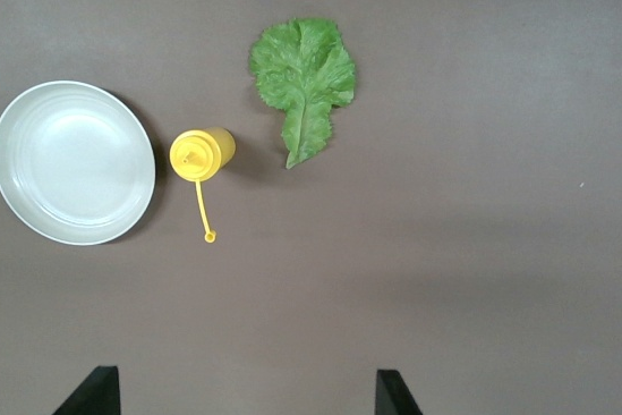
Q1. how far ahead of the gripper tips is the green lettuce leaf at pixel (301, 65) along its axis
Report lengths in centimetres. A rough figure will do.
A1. 36 centimetres

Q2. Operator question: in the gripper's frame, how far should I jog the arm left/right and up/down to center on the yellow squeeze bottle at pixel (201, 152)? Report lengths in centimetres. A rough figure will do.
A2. left by 6 centimetres and up by 9 centimetres

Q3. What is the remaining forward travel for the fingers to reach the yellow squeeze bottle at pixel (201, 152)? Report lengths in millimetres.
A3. 238 millimetres

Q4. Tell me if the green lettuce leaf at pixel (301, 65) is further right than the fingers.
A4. yes

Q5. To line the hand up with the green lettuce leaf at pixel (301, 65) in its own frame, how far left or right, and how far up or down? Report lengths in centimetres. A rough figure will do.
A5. right by 4 centimetres and up by 20 centimetres

